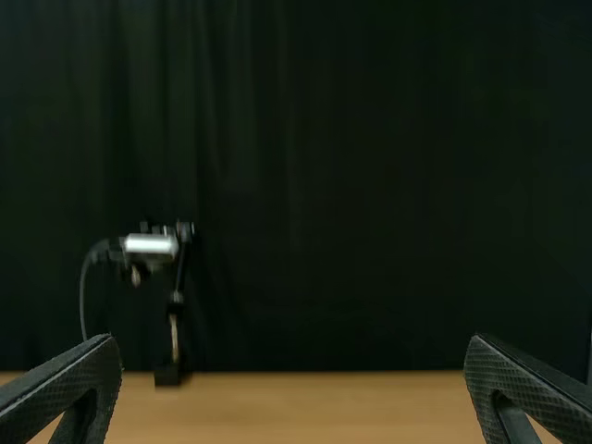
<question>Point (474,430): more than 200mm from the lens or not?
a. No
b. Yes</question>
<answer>b</answer>
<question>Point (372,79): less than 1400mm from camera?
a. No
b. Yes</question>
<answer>b</answer>
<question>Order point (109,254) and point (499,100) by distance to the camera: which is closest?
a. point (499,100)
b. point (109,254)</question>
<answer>b</answer>
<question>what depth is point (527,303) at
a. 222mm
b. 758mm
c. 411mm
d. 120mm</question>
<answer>b</answer>
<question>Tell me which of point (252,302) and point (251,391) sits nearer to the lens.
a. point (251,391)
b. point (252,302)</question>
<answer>a</answer>
